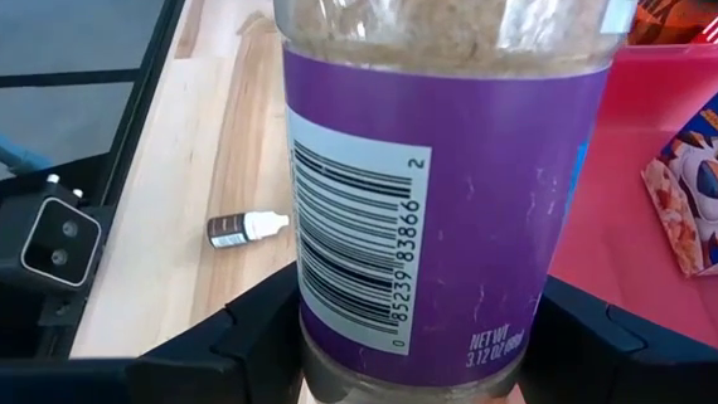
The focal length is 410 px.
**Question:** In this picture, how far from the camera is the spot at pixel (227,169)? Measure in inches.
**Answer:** 12 inches

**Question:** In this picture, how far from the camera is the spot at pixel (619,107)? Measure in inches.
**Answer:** 10 inches

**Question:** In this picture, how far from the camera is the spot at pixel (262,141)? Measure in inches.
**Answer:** 12 inches

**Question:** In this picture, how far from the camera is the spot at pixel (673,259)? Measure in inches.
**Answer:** 9 inches

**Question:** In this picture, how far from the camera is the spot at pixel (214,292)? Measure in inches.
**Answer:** 10 inches

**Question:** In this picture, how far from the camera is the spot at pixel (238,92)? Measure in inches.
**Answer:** 13 inches

